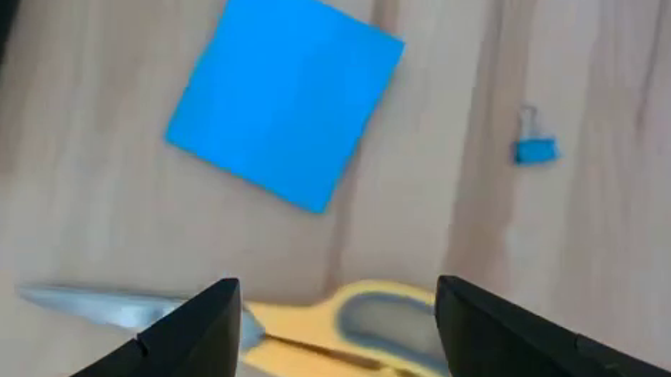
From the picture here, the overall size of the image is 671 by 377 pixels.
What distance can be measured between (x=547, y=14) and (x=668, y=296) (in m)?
0.128

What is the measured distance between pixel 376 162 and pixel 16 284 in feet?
0.527

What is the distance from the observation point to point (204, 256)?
0.617 feet

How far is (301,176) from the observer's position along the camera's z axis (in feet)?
0.613

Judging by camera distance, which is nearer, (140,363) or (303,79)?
(140,363)

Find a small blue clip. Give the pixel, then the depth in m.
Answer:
(531, 144), 0.201 m

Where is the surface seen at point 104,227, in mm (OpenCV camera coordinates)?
(-98, 16, 186)

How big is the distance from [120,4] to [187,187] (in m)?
0.087

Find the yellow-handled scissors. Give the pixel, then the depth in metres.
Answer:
[324,343], 0.180 metres

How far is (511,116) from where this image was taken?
0.204 meters

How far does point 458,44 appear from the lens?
20.5cm

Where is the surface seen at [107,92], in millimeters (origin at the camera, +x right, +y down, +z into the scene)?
(-99, -42, 193)

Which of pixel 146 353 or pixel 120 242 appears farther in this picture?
pixel 120 242

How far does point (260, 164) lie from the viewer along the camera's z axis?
18.5cm

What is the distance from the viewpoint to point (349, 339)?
0.596ft

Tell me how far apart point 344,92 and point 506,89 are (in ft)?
0.233

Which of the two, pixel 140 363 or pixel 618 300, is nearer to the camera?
pixel 140 363

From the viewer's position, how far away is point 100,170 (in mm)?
189

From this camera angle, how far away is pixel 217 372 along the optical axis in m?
0.083
